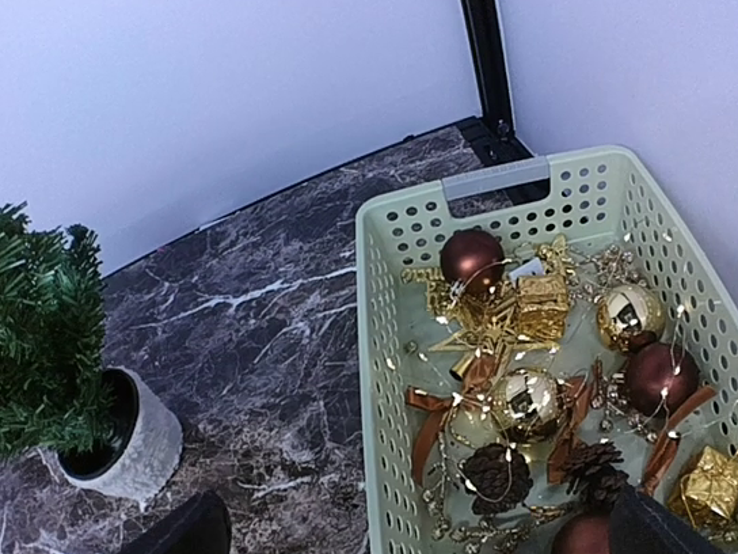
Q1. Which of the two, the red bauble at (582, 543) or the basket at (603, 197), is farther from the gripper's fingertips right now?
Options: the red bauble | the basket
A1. the basket

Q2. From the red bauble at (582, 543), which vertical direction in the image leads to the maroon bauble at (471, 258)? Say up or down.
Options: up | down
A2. up

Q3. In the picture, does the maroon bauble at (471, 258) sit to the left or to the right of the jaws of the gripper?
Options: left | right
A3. right

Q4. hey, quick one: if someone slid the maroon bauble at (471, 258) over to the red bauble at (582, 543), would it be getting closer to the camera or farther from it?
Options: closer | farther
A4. closer

